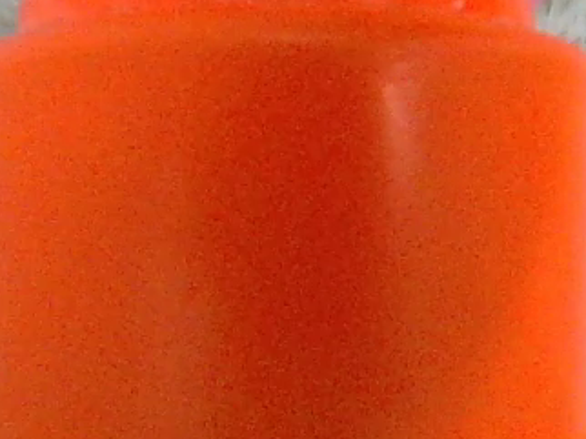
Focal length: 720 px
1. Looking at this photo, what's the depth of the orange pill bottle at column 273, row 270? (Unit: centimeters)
Roughly 4.9 cm from the viewpoint.
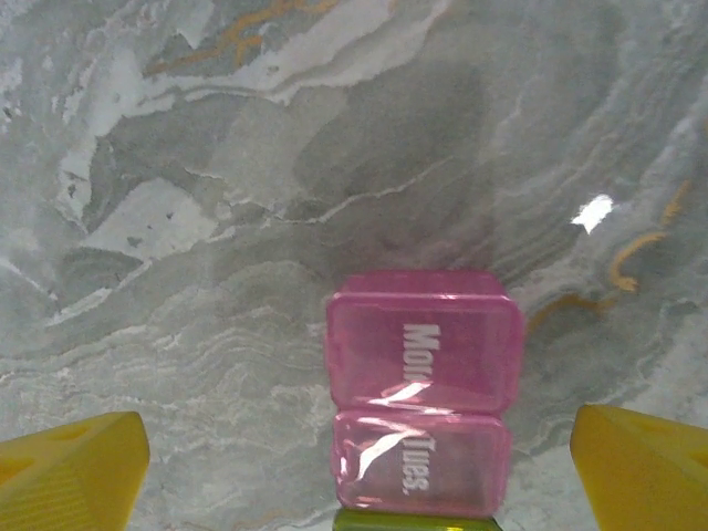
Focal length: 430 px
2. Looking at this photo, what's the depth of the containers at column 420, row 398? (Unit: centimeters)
Roughly 9.3 cm from the viewpoint.
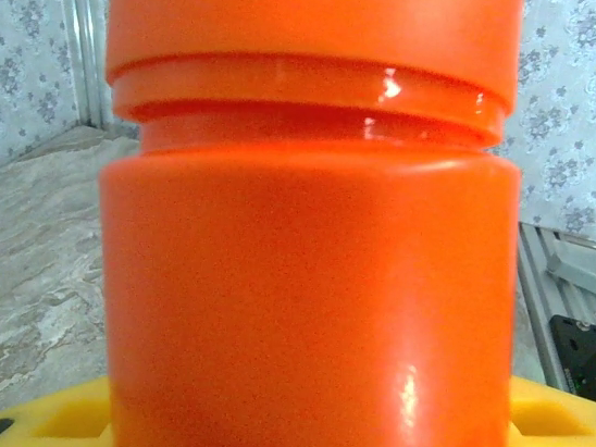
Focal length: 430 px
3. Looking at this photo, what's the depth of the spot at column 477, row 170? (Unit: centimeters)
Roughly 5.0 cm from the viewpoint.
